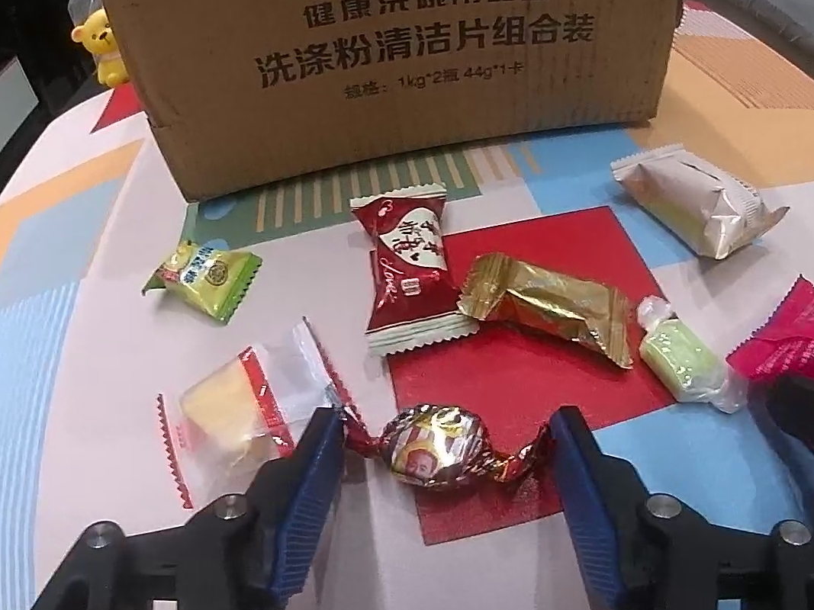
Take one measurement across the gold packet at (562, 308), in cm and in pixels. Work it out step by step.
Real size ≈ 5.4 cm
Opposite edges: (466, 277), (630, 331)
Size in the image = √((630 − 466)² + (331 − 277)²) = 173 px
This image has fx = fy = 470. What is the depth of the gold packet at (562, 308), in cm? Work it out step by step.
Depth = focal length × real size ÷ size in the image = 470 × 5.4 ÷ 173 = 14.7 cm
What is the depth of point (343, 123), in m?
0.178
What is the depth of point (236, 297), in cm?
16.0
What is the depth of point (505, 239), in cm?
17.0
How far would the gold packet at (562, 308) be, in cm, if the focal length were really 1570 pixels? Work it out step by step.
Depth = focal length × real size ÷ size in the image = 1570 × 5.4 ÷ 173 = 49.0 cm
